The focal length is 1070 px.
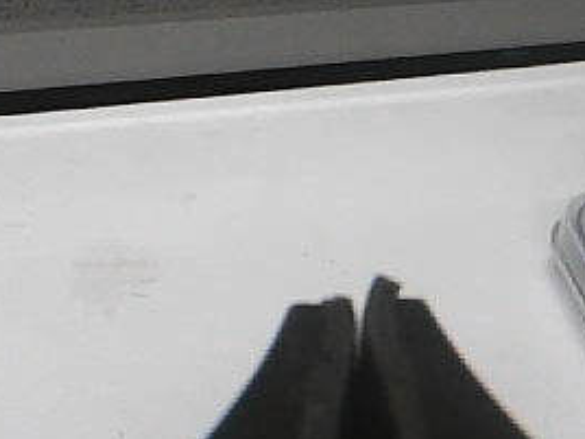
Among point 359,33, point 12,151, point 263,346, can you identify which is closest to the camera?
point 263,346

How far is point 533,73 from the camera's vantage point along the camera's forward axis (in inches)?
24.32

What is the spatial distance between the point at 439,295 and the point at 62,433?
170mm

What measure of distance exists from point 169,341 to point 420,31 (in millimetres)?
249

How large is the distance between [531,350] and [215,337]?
134mm

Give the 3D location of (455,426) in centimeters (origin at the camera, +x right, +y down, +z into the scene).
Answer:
(1.4, 1.7, 9.1)

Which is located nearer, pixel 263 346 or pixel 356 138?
pixel 263 346

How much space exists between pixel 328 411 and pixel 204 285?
15.49 inches

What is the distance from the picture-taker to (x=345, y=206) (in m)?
0.53

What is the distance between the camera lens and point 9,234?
1.680 feet

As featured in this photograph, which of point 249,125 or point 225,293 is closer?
point 225,293

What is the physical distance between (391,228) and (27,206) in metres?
0.18

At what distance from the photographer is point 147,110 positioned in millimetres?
589

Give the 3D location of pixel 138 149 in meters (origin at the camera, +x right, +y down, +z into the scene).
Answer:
(-0.080, -0.037, 0.562)

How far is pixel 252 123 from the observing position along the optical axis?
580 mm

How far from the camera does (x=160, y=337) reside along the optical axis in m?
0.46

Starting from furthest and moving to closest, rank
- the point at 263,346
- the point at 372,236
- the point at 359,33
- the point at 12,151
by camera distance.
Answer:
the point at 359,33 → the point at 12,151 → the point at 372,236 → the point at 263,346

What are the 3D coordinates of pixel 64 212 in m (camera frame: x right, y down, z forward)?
(-0.109, -0.004, 0.524)

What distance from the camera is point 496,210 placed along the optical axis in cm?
52.6

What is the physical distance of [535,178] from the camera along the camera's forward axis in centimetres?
54.4

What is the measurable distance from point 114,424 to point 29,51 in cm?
23.1

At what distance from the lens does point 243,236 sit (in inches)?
20.13
